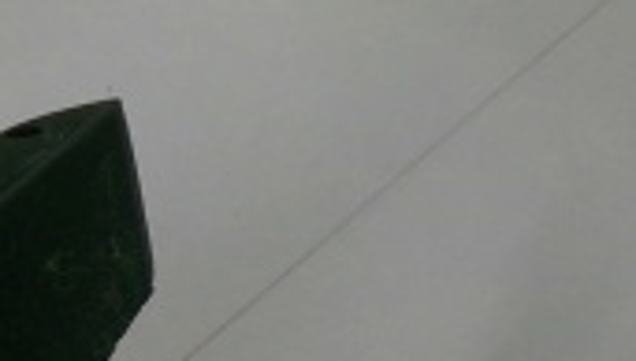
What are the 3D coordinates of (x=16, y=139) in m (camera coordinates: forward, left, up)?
(0.088, 0.029, 0.004)

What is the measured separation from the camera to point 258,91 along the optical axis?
227mm

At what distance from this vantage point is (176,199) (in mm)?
204

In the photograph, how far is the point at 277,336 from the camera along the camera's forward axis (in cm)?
17.7

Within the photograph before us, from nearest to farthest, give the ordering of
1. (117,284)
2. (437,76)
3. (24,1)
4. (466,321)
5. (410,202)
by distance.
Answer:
(117,284), (466,321), (410,202), (437,76), (24,1)

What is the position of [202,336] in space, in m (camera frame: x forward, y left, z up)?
(0.178, 0.023, -0.033)

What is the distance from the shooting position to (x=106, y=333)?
90mm

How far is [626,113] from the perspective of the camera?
214mm

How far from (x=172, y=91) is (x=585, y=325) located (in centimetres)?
12.6

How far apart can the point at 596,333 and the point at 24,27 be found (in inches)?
7.05

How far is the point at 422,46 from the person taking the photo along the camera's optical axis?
23.6 cm

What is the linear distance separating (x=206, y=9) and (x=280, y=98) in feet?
0.148

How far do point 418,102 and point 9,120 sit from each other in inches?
4.10

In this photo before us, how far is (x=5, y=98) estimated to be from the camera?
23.0cm

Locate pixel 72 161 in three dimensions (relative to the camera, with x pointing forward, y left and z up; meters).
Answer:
(0.086, 0.023, 0.002)

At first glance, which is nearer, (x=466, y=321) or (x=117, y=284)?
(x=117, y=284)

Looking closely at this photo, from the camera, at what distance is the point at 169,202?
0.667 feet

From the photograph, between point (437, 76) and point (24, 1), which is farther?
point (24, 1)

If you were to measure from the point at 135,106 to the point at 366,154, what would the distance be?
0.062m

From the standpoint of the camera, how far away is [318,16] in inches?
9.72

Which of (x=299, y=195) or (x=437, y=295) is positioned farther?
(x=299, y=195)

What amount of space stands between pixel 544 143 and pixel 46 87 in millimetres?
133

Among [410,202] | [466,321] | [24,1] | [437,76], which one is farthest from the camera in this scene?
[24,1]
